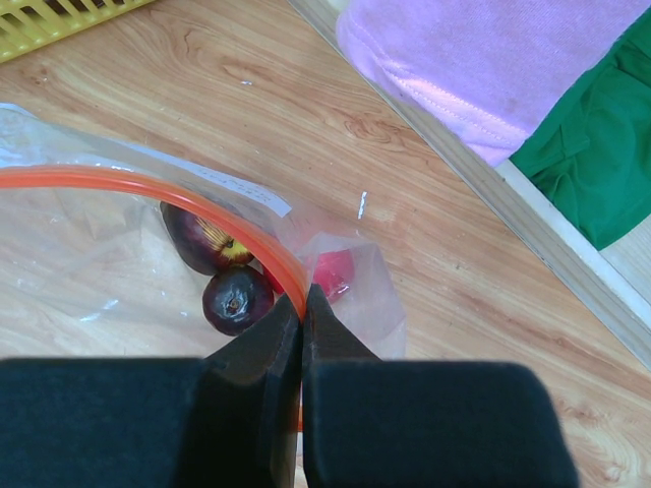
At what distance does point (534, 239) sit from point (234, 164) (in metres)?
0.284

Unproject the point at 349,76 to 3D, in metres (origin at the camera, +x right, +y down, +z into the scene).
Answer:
(0.026, -0.158, 0.378)

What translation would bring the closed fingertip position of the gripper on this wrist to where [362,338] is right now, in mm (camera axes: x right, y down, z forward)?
(43, 68, 210)

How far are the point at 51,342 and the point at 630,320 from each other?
1.651ft

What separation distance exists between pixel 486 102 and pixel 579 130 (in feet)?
0.811

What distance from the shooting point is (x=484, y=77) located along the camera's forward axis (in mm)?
152

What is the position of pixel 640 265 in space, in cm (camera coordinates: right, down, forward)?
(31.3, 2.4, 38.6)

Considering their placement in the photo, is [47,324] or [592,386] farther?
[592,386]

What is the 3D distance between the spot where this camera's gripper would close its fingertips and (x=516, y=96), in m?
0.112

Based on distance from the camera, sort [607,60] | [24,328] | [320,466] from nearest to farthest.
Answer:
1. [320,466]
2. [24,328]
3. [607,60]

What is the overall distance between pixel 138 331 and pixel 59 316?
0.224ft

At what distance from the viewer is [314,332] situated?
0.094 metres

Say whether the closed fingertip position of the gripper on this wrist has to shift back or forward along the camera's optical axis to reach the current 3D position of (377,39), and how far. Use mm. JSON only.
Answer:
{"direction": "forward", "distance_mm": 20}

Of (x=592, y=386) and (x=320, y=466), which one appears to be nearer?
(x=320, y=466)

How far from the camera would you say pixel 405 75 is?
17.1 cm

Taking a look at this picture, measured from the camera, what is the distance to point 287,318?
10.5 cm

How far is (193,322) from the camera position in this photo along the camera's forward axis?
1.140ft

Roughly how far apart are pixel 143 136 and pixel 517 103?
0.314 metres

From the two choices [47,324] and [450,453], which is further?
[47,324]

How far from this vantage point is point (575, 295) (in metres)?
0.383

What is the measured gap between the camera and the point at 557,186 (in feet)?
1.120

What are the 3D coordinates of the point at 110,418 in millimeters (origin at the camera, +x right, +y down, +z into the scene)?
(-16, 14, 30)

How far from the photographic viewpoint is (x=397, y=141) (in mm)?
378

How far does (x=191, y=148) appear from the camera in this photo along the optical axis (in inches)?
14.12

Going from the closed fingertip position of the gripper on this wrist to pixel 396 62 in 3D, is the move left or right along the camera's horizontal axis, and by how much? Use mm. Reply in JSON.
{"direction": "right", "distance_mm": 38}

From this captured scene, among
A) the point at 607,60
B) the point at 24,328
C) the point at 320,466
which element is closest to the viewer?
the point at 320,466

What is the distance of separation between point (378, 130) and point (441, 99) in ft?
0.692
